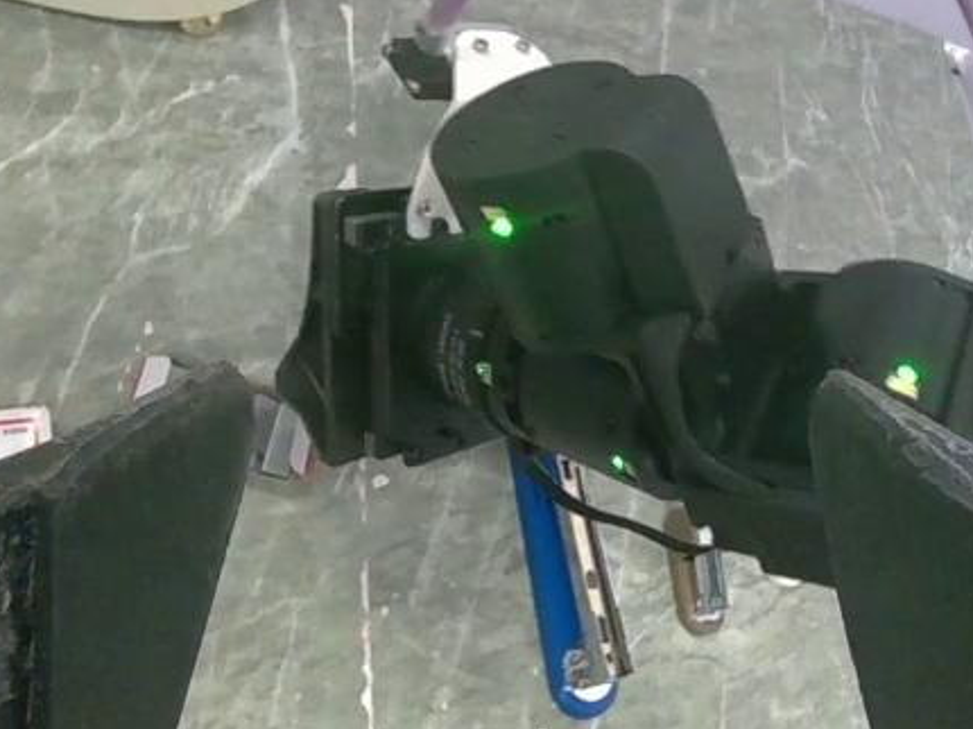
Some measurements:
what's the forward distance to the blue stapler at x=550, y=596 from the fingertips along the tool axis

99 mm ahead.

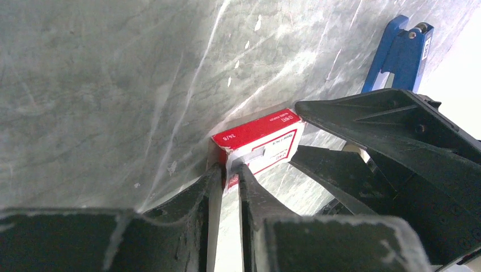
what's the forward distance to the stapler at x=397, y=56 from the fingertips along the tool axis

134 mm ahead.

